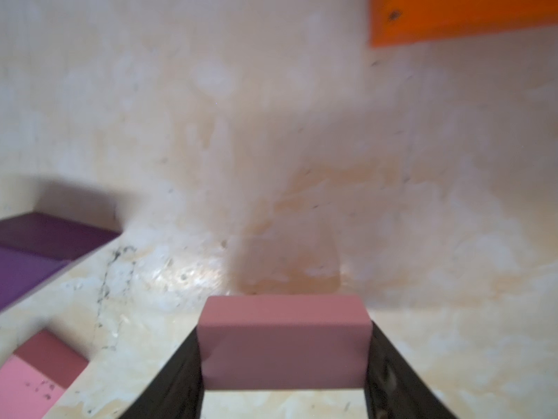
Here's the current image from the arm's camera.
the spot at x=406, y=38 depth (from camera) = 9.3 cm
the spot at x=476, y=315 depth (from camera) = 12.6 cm
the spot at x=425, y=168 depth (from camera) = 11.1 cm
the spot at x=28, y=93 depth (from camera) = 9.8 cm
